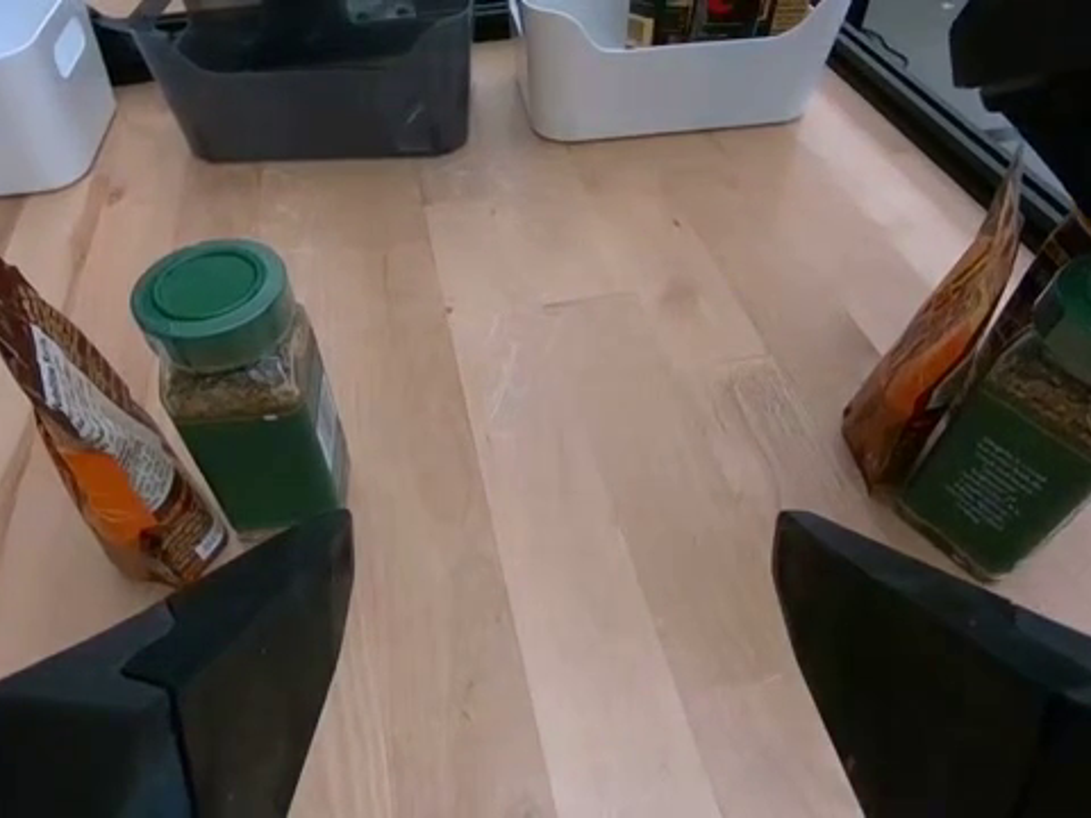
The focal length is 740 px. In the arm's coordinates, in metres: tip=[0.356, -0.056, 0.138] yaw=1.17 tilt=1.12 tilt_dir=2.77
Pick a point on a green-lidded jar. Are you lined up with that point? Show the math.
Green-lidded jar: at (237, 387)
Where the gripper would land, going straight down: below the image
Offset right in the image ≈ -0.092 m
Offset up in the image ≈ 0.094 m
Image right, in the arm's axes = (cos(yaw), sin(yaw)) = (cos(1.17), sin(1.17)) = (0.390, 0.921)
Image up, in the arm's axes = (-sin(yaw), cos(yaw)) = (-0.921, 0.390)
Move = offset right * image right + offset up * image up = -0.092 * (0.390, 0.921) + 0.094 * (-0.921, 0.390) = (-0.122, -0.048) m
New position = tip + move = (0.356, -0.056) + (-0.122, -0.048) = (0.234, -0.104) m
Length of the move = sqrt((-0.122)^2 + (-0.048)^2) = 0.131 m
Lined up (within 0.02 m)? 0.131 >= 0.02, so no
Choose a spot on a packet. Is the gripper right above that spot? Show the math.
Packet: at (94, 457)
Where the gripper would land, going straight down: below the image
Offset right in the image ≈ -0.129 m
Offset up in the image ≈ 0.072 m
Image right, in the arm's axes = (cos(yaw), sin(yaw)) = (cos(1.17), sin(1.17)) = (0.390, 0.921)
Image up, in the arm's axes = (-sin(yaw), cos(yaw)) = (-0.921, 0.390)
Move = offset right * image right + offset up * image up = -0.129 * (0.390, 0.921) + 0.072 * (-0.921, 0.390) = (-0.117, -0.091) m
New position = tip + move = (0.356, -0.056) + (-0.117, -0.091) = (0.239, -0.147) m
Length of the move = sqrt((-0.117)^2 + (-0.091)^2) = 0.148 m
Lined up (within 0.02 m)? 0.148 >= 0.02, so no
